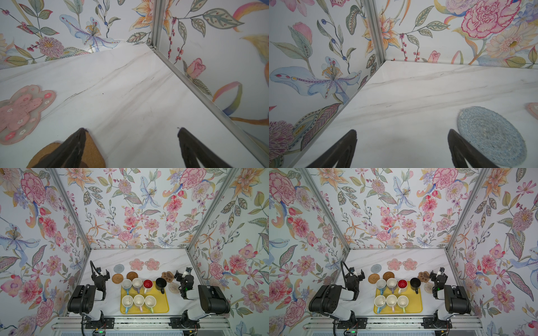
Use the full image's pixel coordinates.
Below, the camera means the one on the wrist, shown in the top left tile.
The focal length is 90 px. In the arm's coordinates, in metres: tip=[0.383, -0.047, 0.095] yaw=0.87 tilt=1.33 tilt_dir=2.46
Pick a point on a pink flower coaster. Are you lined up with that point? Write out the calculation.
Pink flower coaster: at (21, 113)
Spot straight below the gripper: (132, 156)
Offset right in the picture ≈ -0.249 m
Offset up in the picture ≈ 0.076 m
Picture right, in the arm's axes = (cos(yaw), sin(yaw)) = (cos(0.87), sin(0.87)) = (0.645, 0.764)
Picture up, in the arm's axes = (-sin(yaw), cos(yaw)) = (-0.764, 0.645)
Move = offset right * picture right + offset up * picture up = -0.249 * (0.645, 0.764) + 0.076 * (-0.764, 0.645) = (-0.219, -0.141) m
New position = tip + move = (0.383, -0.047) + (-0.219, -0.141) = (0.164, -0.188) m
Distance to move = sqrt((-0.219)^2 + (-0.141)^2) = 0.260 m
Lined up (within 0.02 m)? 0.260 >= 0.02, so no
